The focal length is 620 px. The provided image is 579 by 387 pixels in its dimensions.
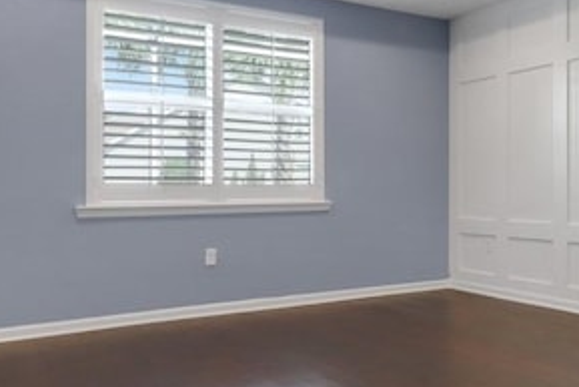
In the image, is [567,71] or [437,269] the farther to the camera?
[437,269]

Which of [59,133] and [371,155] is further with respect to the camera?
[371,155]

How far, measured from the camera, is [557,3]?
15.2 ft

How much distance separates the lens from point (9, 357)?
3.59 metres

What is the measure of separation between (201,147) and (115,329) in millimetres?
1399

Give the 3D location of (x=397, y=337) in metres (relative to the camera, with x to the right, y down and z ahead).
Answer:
(0.68, 0.90, 3.81)

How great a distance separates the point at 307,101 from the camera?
508 cm

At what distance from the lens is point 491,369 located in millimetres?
3077

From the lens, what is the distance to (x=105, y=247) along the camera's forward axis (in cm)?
432

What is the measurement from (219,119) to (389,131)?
5.18ft

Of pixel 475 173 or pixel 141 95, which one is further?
pixel 475 173

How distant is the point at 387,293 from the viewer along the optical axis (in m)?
5.34

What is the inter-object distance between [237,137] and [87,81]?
1.10 metres

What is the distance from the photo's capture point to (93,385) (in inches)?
119

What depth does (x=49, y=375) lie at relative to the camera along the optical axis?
10.5 feet

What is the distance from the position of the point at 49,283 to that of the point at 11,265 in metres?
0.25

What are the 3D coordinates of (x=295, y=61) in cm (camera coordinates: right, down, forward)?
(7, -105, 504)

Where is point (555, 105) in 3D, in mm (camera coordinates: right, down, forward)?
(2079, -687, 4666)

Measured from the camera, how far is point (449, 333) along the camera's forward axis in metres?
3.88

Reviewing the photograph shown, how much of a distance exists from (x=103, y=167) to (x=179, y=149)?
1.74 feet

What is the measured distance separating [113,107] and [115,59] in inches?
13.0
